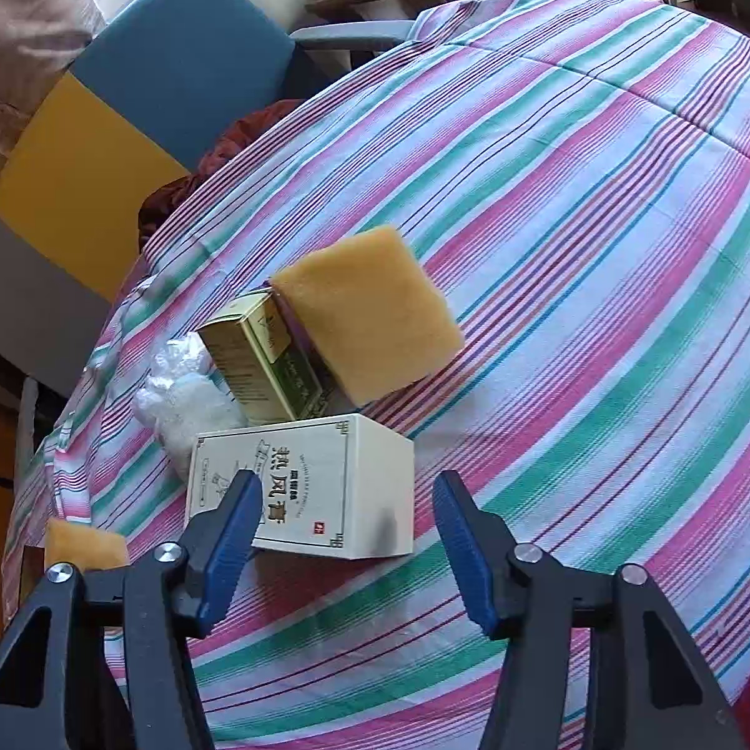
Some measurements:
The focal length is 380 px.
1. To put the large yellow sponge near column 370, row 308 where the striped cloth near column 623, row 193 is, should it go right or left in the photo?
Right
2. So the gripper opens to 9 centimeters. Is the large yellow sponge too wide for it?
No
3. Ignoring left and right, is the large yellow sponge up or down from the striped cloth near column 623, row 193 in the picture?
Down
